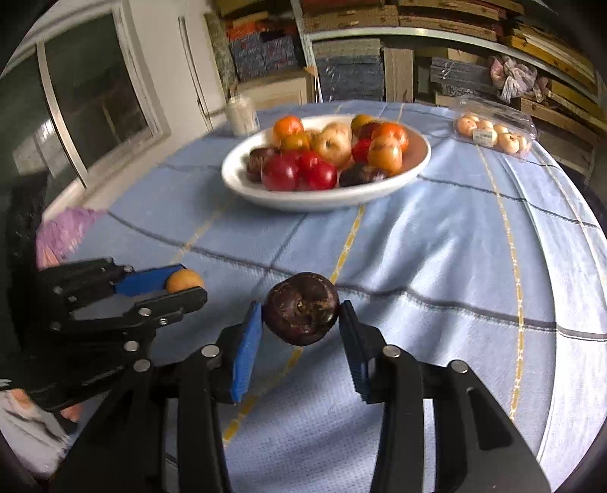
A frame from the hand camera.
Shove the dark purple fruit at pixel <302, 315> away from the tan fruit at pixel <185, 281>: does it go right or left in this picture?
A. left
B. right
B.

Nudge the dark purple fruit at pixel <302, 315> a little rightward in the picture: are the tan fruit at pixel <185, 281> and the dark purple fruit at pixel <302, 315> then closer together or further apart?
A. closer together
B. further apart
B.

